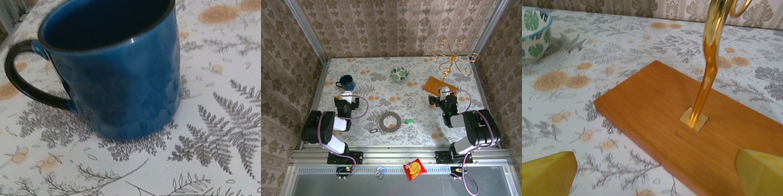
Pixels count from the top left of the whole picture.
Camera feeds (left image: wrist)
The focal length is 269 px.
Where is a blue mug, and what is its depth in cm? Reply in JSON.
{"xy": [118, 59], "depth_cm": 14.1}
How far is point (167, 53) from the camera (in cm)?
15.7
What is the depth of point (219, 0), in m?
0.315
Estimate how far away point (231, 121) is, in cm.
19.2
